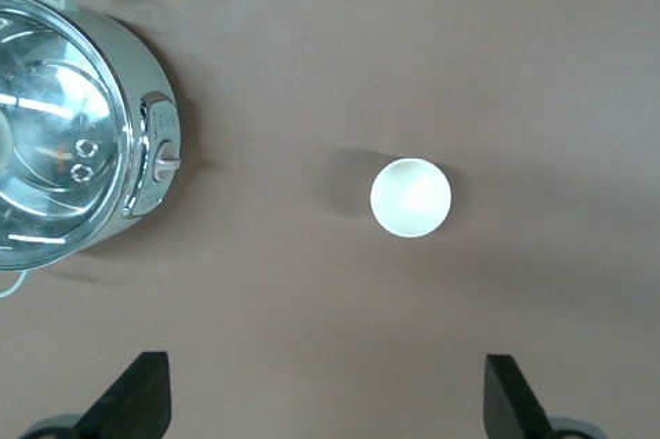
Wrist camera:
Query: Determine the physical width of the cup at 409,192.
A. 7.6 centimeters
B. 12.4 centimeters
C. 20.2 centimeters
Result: A.
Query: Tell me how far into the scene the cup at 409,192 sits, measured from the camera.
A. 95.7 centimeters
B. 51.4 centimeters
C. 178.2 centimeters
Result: B.
